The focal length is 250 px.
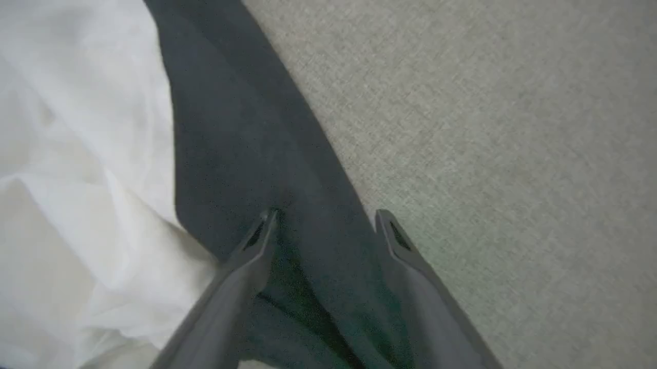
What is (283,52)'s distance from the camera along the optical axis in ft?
0.365

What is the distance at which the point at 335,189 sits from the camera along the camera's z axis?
106 mm

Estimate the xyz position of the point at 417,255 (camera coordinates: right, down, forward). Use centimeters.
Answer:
(3.0, 2.4, 8.2)

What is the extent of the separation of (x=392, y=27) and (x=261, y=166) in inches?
3.43

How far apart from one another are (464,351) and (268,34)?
0.426ft

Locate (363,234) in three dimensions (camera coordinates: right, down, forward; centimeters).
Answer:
(1.6, 2.2, 10.8)

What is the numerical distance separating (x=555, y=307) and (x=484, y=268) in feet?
0.153

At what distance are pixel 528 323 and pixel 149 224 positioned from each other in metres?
0.177

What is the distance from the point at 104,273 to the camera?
0.289ft

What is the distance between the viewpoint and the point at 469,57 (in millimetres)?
118

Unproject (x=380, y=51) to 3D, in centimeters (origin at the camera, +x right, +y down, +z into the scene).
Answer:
(2.5, -6.0, 11.4)

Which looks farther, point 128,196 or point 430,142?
point 430,142

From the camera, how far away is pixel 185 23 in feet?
0.322

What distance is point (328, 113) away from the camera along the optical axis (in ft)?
0.369

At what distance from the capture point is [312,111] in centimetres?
11.1

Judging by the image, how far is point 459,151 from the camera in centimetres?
11.7

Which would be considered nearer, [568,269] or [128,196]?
[128,196]

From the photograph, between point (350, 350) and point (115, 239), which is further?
point (350, 350)

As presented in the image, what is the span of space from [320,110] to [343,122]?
11 mm

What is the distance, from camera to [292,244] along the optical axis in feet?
0.348

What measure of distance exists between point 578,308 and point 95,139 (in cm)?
23.2
